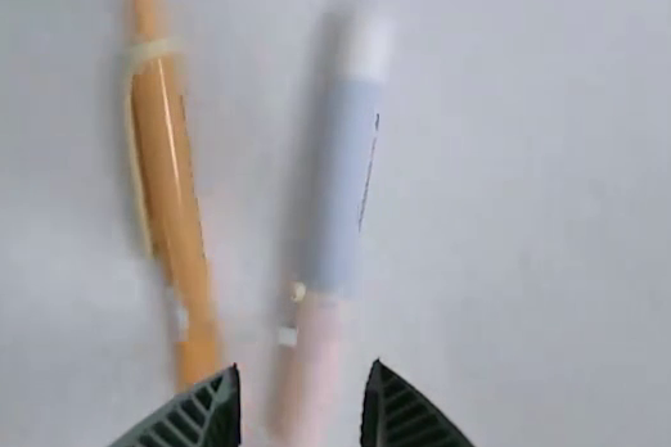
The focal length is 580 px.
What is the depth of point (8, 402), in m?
0.16
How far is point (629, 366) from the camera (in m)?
0.17
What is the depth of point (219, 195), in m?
0.15
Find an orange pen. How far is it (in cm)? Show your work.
Location: (154, 105)
Edge pixels: (136, 193), (193, 185)
Apparent size = sqrt((193 - 136)^2 + (193 - 185)^2) = 58 px
Real size ≈ 1.5 cm
Depth = focal length * real size / apparent size = 580 * 1.5 / 58 = 15.0 cm
